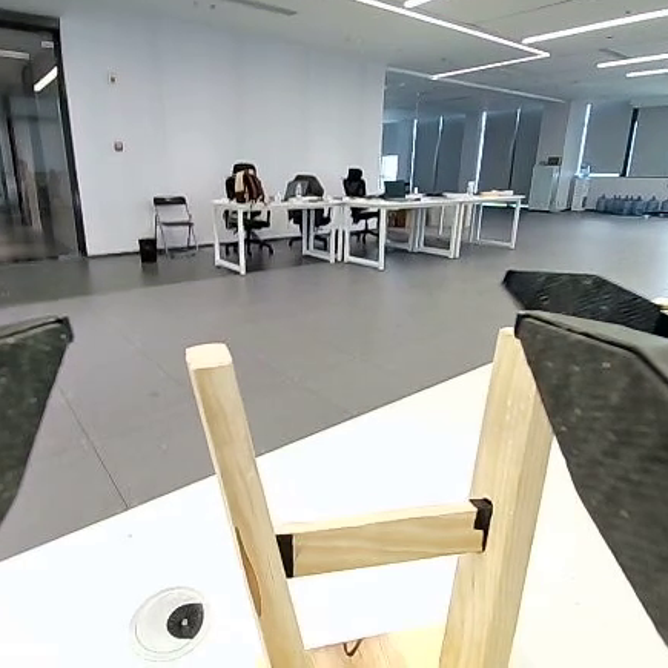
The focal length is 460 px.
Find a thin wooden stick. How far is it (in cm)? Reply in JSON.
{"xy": [255, 545], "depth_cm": 15.9}
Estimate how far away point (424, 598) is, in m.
0.357
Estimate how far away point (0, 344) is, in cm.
7.4
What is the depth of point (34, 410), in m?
0.082
